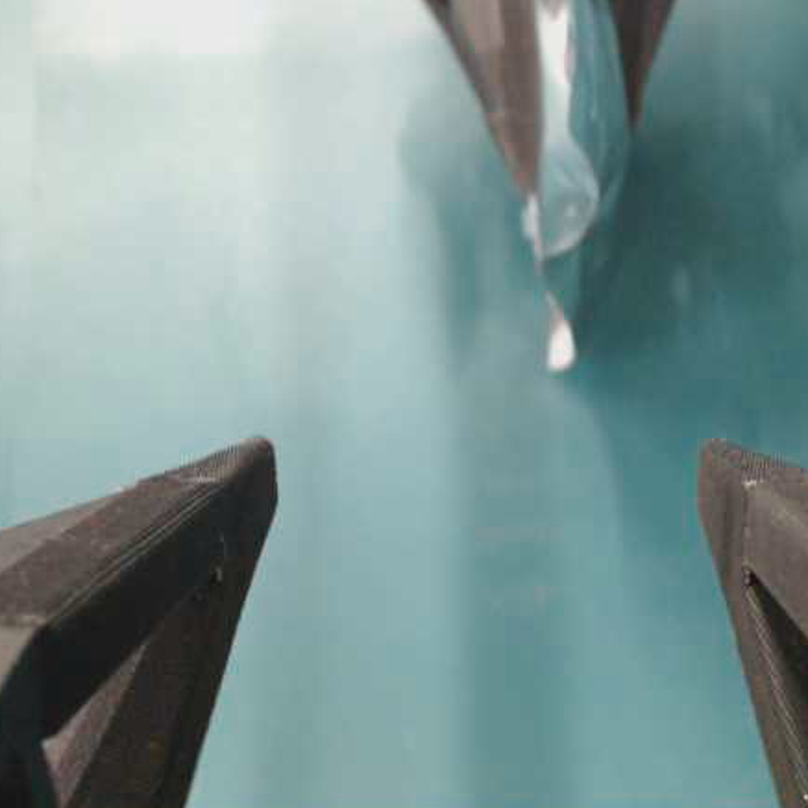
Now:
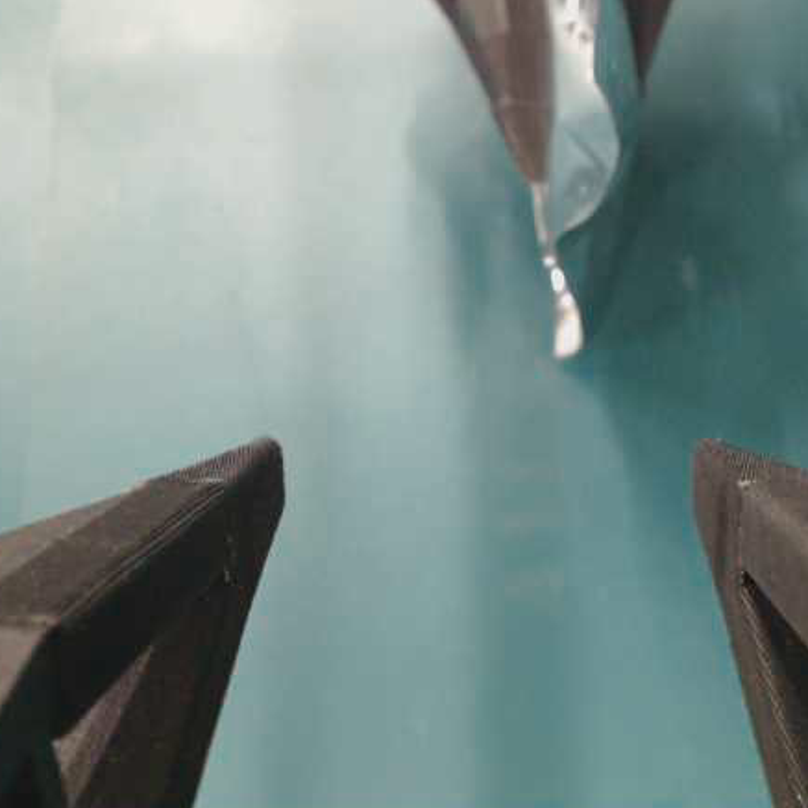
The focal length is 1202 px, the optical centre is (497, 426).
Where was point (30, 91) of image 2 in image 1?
[14, 90]
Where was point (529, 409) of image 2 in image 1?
[519, 413]
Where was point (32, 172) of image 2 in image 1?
[17, 173]
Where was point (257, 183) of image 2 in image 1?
[245, 185]
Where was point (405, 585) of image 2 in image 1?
[396, 589]
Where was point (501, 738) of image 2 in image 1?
[493, 742]
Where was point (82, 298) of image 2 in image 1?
[68, 301]
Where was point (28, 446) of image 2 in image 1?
[15, 450]
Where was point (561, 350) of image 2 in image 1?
[553, 362]
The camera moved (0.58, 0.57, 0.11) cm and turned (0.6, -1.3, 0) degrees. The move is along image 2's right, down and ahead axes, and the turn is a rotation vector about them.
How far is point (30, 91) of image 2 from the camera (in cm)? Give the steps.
Same point in image 1: (14, 90)
Lens distortion: small
Without the rotation = (14, 90) rotated by (-0.6, 1.3, 0) degrees = (47, 106)
Disparity in x = 47 - 30 = 17 px
Pixels from centre = 47 - 497 = -450 px
Depth = (focal length * move right - pixels from centre * move ahead) / disparity = (1202 * 0.58 - (-450) * 0.11) / 17 = (697.16 - (-49.5)) / 17 = 746.66 / 17 = 43.9 cm
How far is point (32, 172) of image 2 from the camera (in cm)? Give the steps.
Same point in image 1: (17, 173)
Lens distortion: small
Without the rotation = (17, 173) rotated by (-0.6, 1.3, 0) degrees = (49, 188)
Disparity in x = 49 - 32 = 17 px
Pixels from centre = 49 - 497 = -448 px
Depth = (focal length * move right - pixels from centre * move ahead) / disparity = (1202 * 0.58 - (-448) * 0.11) / 17 = (697.16 - (-49.28)) / 17 = 746.44 / 17 = 43.9 cm
